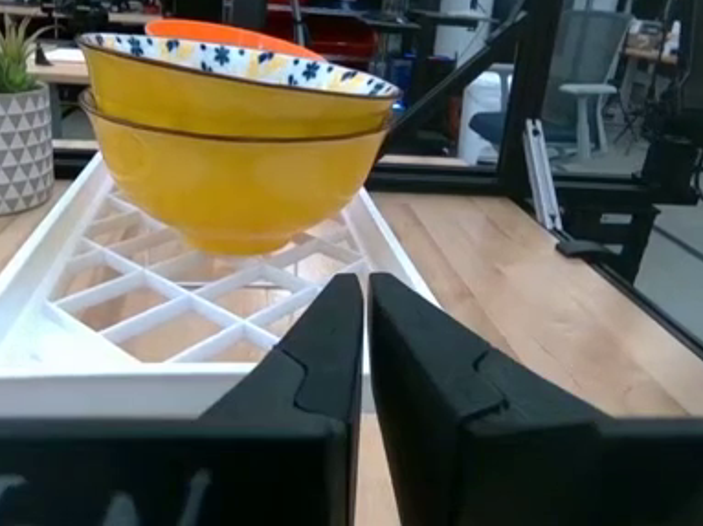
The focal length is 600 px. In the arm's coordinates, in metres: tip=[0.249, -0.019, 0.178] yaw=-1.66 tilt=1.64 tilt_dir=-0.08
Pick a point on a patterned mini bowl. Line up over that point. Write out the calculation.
Patterned mini bowl: at (195, 87)
Spot straight below the gripper: below the picture
Error right in the picture ≈ -0.048 m
Error up in the picture ≈ 0.079 m
Picture right, in the arm's axes = (cos(yaw), sin(yaw)) = (cos(-1.66), sin(-1.66)) = (-0.089, -0.996)
Picture up, in the arm's axes = (-sin(yaw), cos(yaw)) = (0.996, -0.089)
Move = error right × picture right + error up × picture up = -0.048 × (-0.089, -0.996) + 0.079 × (0.996, -0.089) = (0.083, 0.041) m
Target = tip + move = (0.249, -0.019) + (0.083, 0.041) = (0.332, 0.022) m
Distance to move = √(0.083² + 0.041²) = 0.093 m
Lined up already (within 0.02 m)? 0.093 ≥ 0.02, so no
